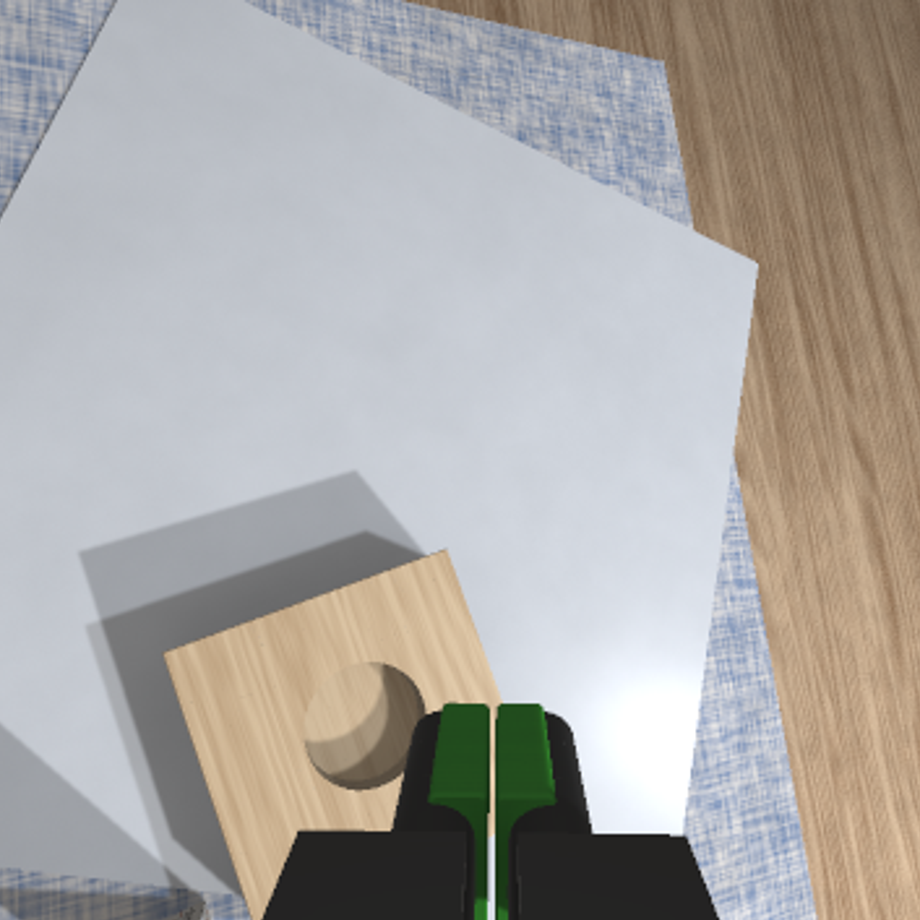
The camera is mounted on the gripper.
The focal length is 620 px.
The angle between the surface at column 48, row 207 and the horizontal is 0 deg.
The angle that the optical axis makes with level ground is 68 deg.
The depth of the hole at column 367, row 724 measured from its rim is 17 mm.
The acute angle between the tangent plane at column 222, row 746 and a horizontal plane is 0 deg.
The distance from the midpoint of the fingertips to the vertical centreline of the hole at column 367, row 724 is 19 mm.
